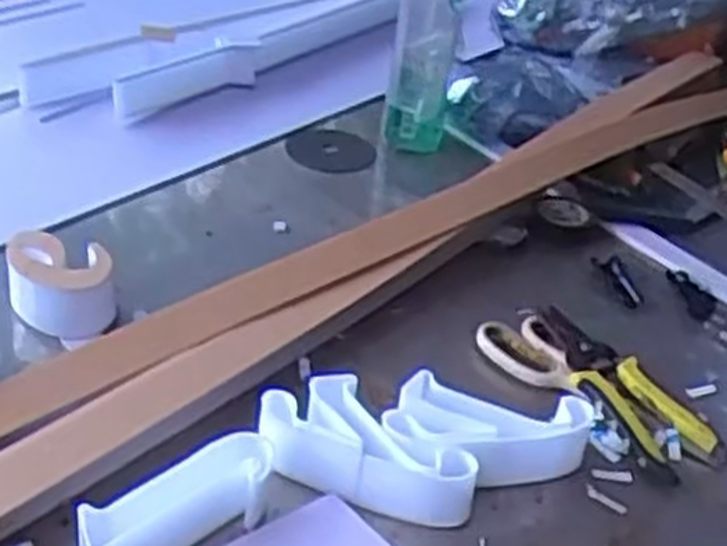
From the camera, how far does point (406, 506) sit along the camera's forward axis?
624 mm

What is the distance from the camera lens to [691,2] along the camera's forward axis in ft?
4.22

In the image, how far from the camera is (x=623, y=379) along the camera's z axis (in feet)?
2.48

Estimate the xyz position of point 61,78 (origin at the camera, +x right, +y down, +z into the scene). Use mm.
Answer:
(-296, -191, 1005)

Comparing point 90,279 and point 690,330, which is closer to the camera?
point 90,279

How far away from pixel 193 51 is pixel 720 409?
61.8 cm

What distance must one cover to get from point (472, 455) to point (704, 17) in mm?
906

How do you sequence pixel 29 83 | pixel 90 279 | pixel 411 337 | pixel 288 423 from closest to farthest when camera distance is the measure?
pixel 288 423, pixel 90 279, pixel 411 337, pixel 29 83

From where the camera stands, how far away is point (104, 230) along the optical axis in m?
0.84

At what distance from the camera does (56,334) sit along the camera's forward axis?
0.72 meters

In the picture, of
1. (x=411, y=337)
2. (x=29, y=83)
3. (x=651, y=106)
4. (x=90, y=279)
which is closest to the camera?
(x=90, y=279)

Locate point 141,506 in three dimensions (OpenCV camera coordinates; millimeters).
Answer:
(-121, 128, 561)

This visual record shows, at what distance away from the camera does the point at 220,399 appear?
698mm

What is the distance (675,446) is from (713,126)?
526 millimetres

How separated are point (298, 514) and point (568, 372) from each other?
24.6 centimetres

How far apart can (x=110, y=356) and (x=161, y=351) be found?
0.119 feet

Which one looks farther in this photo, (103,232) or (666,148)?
(666,148)

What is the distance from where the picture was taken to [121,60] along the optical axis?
1034 mm

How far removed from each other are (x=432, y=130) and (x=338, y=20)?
0.28 meters

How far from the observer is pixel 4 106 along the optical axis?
1.00m

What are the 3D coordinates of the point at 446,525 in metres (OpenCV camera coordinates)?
(0.050, 0.153, 0.630)

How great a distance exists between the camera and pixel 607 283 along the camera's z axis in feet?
2.94

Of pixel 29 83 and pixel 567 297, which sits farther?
pixel 29 83
